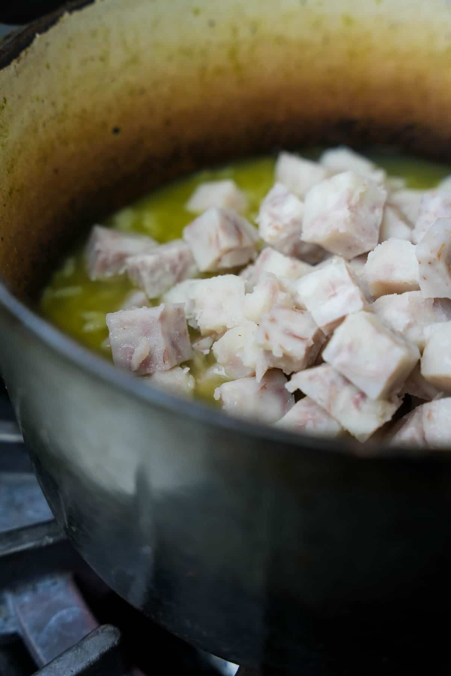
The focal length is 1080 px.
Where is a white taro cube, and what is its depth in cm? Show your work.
Position in the image: (344, 400)
Edge pixels: (295, 373), (383, 423)
Size in pixels = √((383 - 295)² + (423 - 373)²) = 101 px
Real size ≈ 2.6 cm
Depth = focal length · real size / size in pixels = 1080 · 2.6 / 101 = 27.8 cm
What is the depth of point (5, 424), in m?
0.346
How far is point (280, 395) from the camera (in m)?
0.305
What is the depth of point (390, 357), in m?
0.273
